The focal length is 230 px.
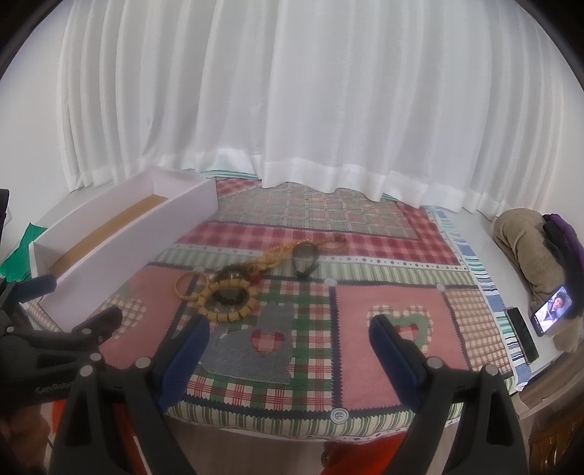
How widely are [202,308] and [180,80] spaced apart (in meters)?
0.724

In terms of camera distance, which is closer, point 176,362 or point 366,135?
point 176,362

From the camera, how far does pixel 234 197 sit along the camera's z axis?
622mm

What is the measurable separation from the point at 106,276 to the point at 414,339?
535mm

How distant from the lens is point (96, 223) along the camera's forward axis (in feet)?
1.536

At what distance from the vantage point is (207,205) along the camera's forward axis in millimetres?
511

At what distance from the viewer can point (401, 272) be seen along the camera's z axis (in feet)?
1.375

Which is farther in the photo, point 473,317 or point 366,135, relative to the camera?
point 366,135

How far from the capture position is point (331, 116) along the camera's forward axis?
1.813ft

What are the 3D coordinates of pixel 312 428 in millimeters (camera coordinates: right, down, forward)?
(29, 208, 204)

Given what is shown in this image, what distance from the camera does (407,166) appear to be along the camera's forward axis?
606mm

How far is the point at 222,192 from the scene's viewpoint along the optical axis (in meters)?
0.649

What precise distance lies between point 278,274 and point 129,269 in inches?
11.55

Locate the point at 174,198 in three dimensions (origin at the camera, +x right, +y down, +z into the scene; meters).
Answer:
(-0.236, -0.111, 0.413)

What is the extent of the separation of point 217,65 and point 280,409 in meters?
0.857

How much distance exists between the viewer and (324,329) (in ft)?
1.037

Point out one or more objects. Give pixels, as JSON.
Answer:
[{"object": "lit phone", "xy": [553, 311]}]

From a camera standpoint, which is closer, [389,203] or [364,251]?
[364,251]
